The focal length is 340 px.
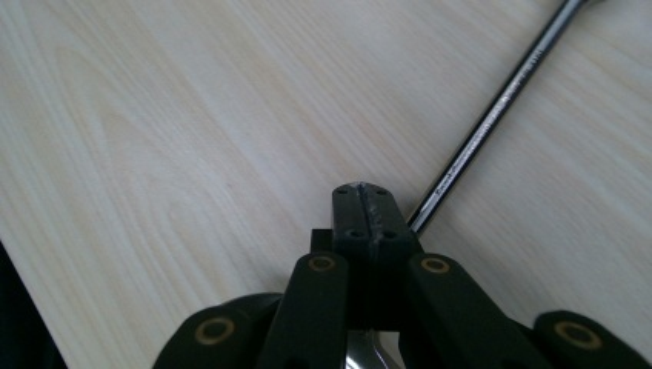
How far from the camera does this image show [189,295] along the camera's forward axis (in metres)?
0.125

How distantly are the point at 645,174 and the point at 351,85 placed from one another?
9.8 cm

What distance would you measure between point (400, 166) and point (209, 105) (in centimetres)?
7.9

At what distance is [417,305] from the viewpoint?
0.206 feet

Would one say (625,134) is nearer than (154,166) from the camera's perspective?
Yes

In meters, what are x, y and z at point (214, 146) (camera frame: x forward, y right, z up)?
(0.131, -0.043, 0.015)

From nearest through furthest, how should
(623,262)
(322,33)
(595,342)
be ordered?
(595,342) → (623,262) → (322,33)

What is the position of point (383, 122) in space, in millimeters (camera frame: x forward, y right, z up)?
(120, 21, 22)

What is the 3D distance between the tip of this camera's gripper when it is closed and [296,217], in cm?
2.2

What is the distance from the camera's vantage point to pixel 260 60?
13.2 centimetres

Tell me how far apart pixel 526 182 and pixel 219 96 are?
0.117 m

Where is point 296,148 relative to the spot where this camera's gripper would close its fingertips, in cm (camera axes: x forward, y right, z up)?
(1.3, -2.0, 2.0)

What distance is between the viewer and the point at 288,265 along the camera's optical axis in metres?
0.119

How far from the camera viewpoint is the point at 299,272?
0.221 ft

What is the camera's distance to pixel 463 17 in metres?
0.120

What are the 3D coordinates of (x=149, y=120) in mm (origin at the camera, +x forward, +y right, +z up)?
(138, -73, 26)

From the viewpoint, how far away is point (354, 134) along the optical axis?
0.399 ft

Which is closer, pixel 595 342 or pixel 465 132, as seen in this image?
pixel 595 342

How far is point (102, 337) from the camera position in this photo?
0.129 metres

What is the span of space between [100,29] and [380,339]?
0.171 meters

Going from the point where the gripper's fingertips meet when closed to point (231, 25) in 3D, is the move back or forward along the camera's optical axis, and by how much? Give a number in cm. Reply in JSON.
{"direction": "forward", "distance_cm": 2.5}

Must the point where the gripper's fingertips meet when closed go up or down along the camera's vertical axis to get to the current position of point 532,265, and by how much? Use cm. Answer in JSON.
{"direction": "down", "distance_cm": 1.9}

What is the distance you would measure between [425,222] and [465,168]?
0.075 ft

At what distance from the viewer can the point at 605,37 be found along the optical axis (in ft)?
0.364

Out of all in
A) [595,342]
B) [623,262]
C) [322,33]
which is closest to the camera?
[595,342]

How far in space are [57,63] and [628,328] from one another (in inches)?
9.40
